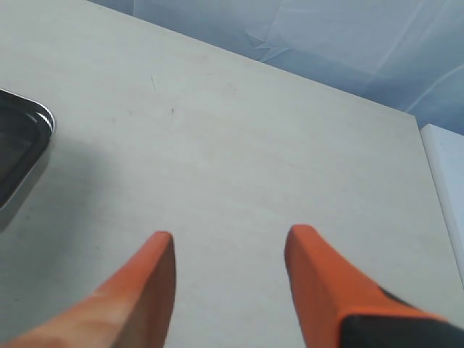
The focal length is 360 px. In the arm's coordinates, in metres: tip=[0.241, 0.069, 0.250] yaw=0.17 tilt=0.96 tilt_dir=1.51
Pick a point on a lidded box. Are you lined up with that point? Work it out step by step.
Lidded box: pixel (22, 145)
Where the gripper would land if it went straight down: (136, 344)
Offset right in the picture ≈ -0.156 m
Offset up in the picture ≈ 0.198 m
Picture right, in the arm's axes = (cos(yaw), sin(yaw)) = (cos(0.17), sin(0.17)) = (0.986, 0.169)
Picture up, in the arm's axes = (-sin(yaw), cos(yaw)) = (-0.169, 0.986)
Move = offset right × picture right + offset up × picture up = -0.156 × (0.986, 0.169) + 0.198 × (-0.169, 0.986) = (-0.187, 0.169) m
Goal = tip + move = (0.241, 0.069) + (-0.187, 0.169) = (0.054, 0.238) m
Length of the move = √((-0.187)² + 0.169²) = 0.252 m
Lined up (within 0.02 m)? 0.252 ≥ 0.02, so no
